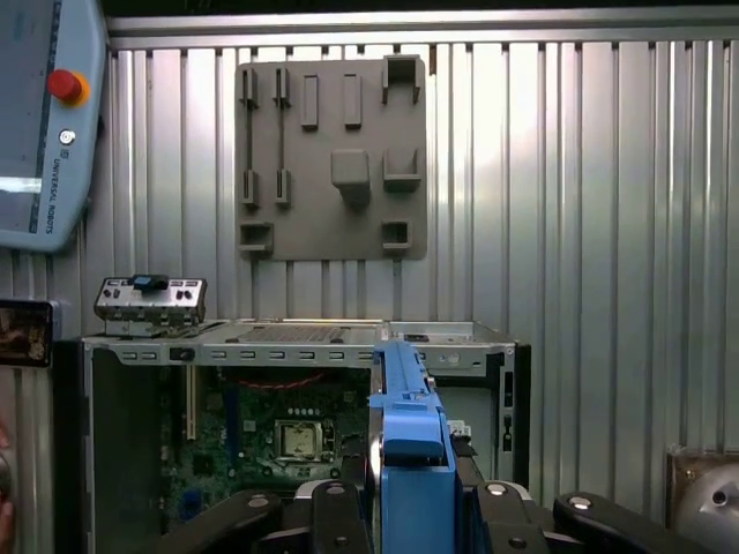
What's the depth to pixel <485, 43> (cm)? 50.0cm.
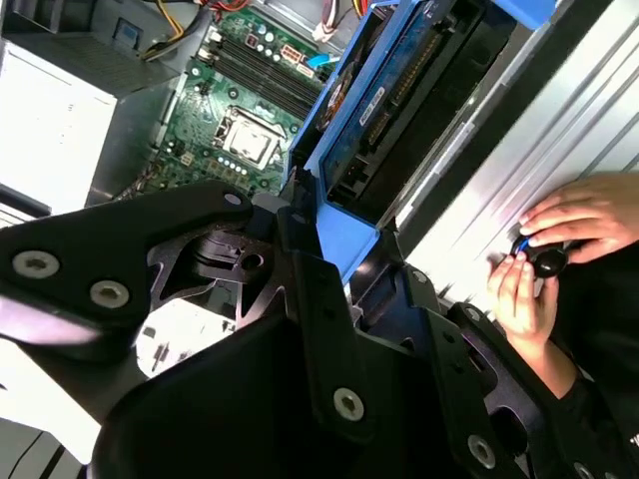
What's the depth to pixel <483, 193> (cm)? 49.2cm.
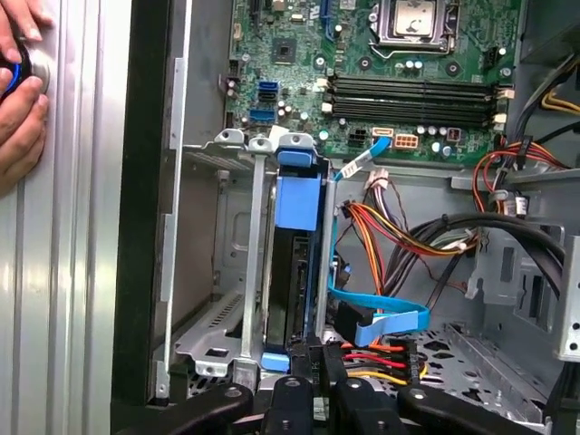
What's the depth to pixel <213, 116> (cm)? 30.3cm.
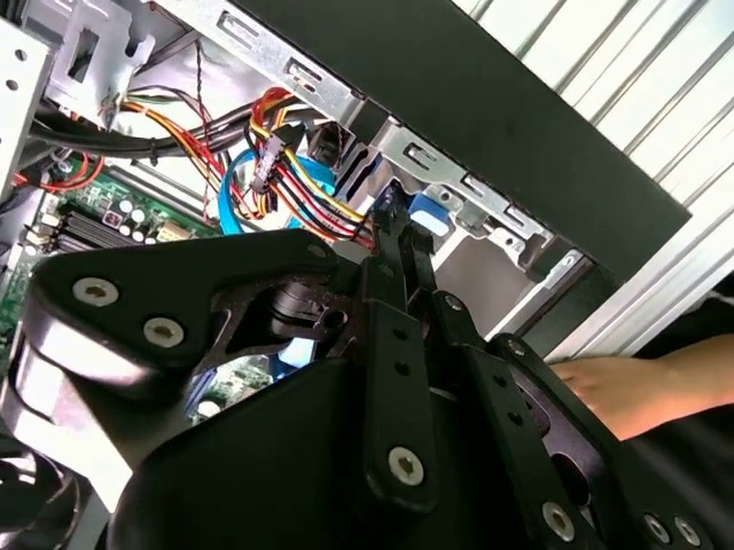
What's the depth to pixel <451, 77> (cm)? 14.4cm.
